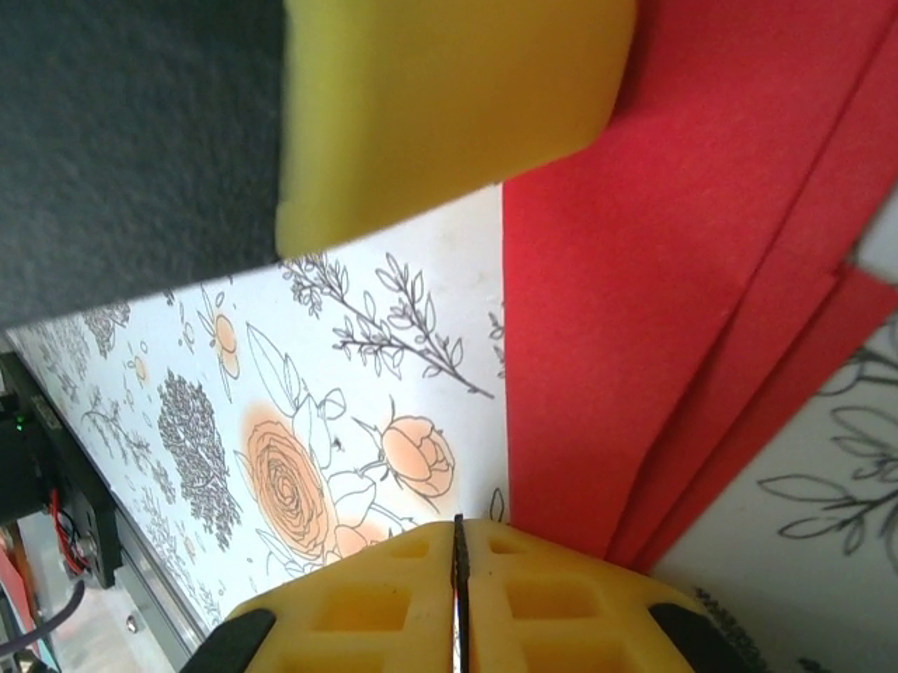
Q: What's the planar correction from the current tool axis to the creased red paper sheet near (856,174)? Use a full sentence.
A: The alignment correction needed for the creased red paper sheet near (856,174) in the gripper's frame is 35 mm to the right and 64 mm up.
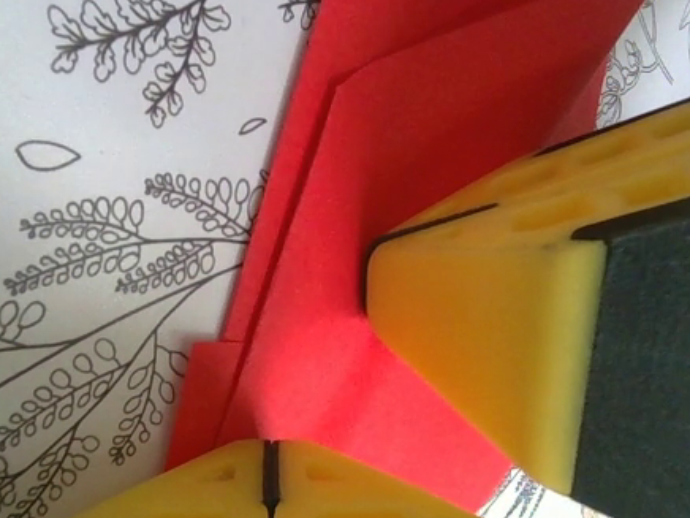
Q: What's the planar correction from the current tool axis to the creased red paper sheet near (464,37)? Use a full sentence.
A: The alignment correction needed for the creased red paper sheet near (464,37) in the gripper's frame is 35 mm to the right and 57 mm up.
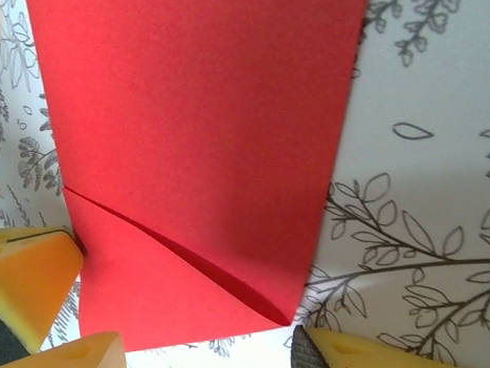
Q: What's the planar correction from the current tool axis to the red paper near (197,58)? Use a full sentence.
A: The alignment correction needed for the red paper near (197,58) in the gripper's frame is 3 mm to the left and 61 mm up.
